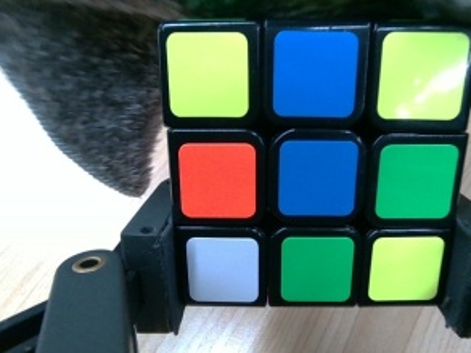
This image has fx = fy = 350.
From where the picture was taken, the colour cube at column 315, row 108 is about 7 cm away.
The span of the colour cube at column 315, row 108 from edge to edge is 6 cm.
